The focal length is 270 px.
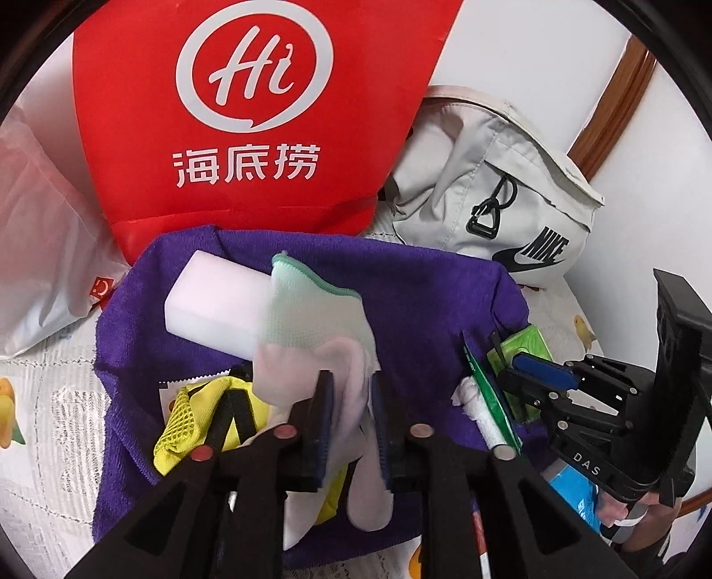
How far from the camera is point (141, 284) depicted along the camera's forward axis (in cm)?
13.8

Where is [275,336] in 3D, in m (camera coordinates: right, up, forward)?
(-0.037, -0.013, 0.127)

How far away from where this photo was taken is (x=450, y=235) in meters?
0.237

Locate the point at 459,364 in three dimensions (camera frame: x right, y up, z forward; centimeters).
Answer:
(9.3, -4.7, 21.9)

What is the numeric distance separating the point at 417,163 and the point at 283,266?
152mm

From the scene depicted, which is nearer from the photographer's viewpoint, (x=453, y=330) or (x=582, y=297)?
(x=453, y=330)

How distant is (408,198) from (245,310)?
7.04 inches

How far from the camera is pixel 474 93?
0.150 meters

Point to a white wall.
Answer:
(525,49)

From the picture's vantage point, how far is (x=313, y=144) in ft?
0.495

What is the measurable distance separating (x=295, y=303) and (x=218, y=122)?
116 mm

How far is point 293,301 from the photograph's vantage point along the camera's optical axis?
0.144m

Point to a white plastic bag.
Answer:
(40, 214)

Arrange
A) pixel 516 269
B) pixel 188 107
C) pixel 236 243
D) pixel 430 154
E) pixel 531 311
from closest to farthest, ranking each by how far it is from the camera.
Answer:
pixel 188 107
pixel 236 243
pixel 430 154
pixel 516 269
pixel 531 311

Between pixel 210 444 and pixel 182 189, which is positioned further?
pixel 182 189

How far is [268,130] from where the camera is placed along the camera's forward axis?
13.2 cm

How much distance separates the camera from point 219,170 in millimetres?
143

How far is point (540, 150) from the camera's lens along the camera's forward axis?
0.173 metres

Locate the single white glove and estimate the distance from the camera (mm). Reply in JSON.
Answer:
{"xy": [312, 339], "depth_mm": 133}

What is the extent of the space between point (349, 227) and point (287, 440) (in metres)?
0.193
